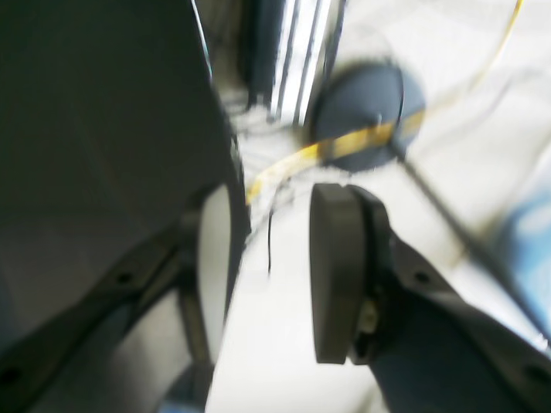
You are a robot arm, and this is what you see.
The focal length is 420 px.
### Of the dark disc at column 365, row 114 and the spot at pixel column 529, row 163, which has the smaller depth?
the dark disc at column 365, row 114

### Estimate the distance between the camera and the spot at pixel column 484, row 133. Roughly is fine.
roughly 0.86 m

### How far is the spot at pixel column 512, row 372 from where the picture was taken? Roughly is fine.
roughly 0.06 m

### Please compare the spot at pixel column 436, row 15 and the spot at pixel column 30, row 139 and say which is nearer to the camera.
the spot at pixel column 30, row 139

### Tell me the distance from the viewpoint to the spot at pixel column 525, row 224. Roughly is fine.
roughly 1.01 m

### From where this photo was taken, how far away is the spot at pixel column 38, row 251? Roughly is fine.
roughly 0.19 m

